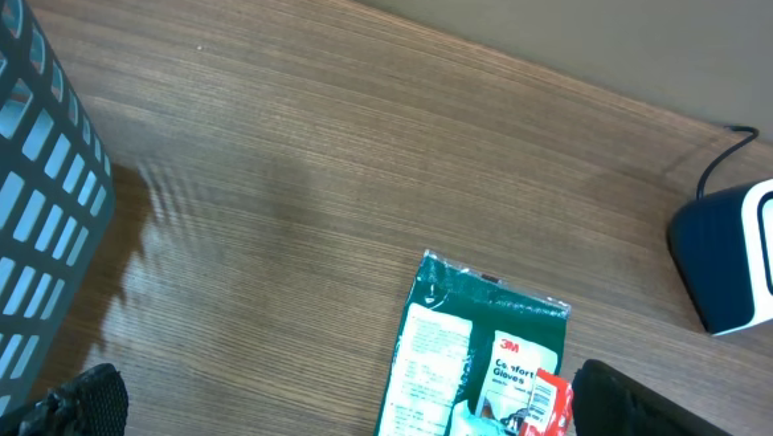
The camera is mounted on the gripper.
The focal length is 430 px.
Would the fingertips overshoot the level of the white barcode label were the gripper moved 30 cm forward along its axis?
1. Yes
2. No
1
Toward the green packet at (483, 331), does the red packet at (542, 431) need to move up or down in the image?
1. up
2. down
1
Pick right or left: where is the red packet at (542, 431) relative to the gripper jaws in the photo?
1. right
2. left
1
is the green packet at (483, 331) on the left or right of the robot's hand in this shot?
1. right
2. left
1
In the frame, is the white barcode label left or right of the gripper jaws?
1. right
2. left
1
